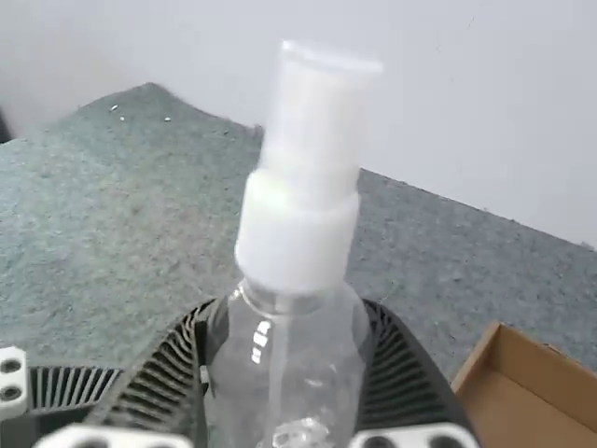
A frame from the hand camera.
How far away does the cardboard box near (524, 383) sit from the point where this was shot?

About 30.9 cm.

How far away does point (502, 266) sit from the point where this was shot?

About 41.1 cm.

How far away does point (569, 195) sit from the point where this was shot?

About 41.5 cm.

How far away does point (155, 278) sit from the point where this was shot?

About 38.9 cm.

How far away does point (132, 232) sit from the point where this was shot?

About 43.8 cm.

